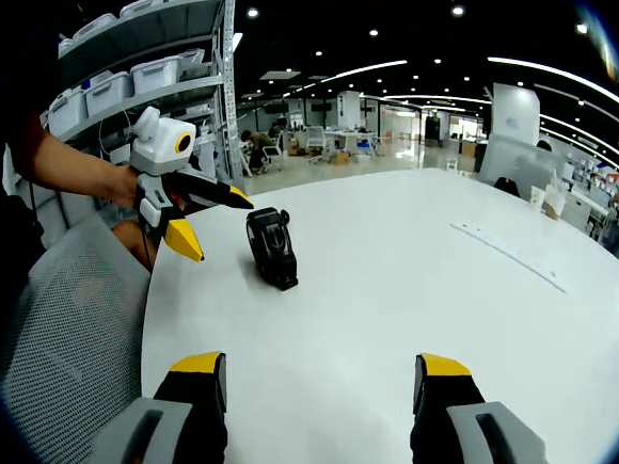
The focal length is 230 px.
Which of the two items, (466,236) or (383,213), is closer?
(466,236)

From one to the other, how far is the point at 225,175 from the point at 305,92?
199.81 inches

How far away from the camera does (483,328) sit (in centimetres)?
18.3

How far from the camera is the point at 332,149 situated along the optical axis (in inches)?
173.11

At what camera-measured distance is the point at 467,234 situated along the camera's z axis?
37.4 cm

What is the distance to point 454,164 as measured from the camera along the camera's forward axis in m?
4.220

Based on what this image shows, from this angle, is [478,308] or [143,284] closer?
[478,308]

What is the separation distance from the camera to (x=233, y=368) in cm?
17.1

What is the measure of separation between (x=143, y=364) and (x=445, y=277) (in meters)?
0.396

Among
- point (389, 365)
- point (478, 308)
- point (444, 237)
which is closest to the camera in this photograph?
point (389, 365)

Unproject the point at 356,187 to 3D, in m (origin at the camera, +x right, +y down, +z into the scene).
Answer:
(0.136, -0.131, 0.636)

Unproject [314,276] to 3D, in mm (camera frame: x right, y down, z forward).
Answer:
(6, 58, 291)

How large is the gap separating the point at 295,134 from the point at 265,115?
1.094 metres

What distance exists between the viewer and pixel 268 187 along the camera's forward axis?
3.052 metres

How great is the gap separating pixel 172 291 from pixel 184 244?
0.155m

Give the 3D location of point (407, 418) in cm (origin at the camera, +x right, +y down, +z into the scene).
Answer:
(7.5, 14.5, 11.9)

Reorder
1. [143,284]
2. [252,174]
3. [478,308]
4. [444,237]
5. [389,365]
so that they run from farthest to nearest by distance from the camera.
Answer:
[252,174] → [444,237] → [143,284] → [478,308] → [389,365]

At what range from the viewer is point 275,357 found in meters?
0.184

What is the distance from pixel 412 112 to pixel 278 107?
11.208 feet

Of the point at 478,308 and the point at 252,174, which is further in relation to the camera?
the point at 252,174

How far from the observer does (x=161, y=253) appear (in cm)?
38.0

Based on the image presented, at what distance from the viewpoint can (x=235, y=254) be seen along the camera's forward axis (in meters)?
0.359

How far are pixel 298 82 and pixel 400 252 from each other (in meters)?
5.735
